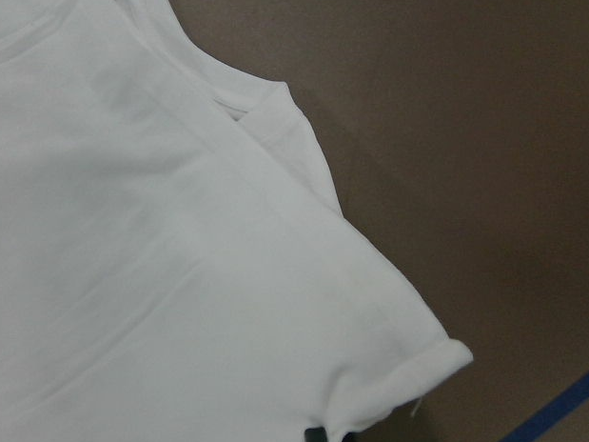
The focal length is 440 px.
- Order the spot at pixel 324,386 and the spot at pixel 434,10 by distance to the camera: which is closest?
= spot at pixel 324,386
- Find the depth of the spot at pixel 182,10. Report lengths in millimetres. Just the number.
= 311
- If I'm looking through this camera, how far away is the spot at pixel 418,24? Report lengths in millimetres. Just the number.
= 292
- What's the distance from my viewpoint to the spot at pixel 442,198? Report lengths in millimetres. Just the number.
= 266
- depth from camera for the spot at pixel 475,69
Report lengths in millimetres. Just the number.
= 281
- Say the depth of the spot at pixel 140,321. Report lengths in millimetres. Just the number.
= 252
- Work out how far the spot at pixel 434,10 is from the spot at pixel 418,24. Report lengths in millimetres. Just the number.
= 15
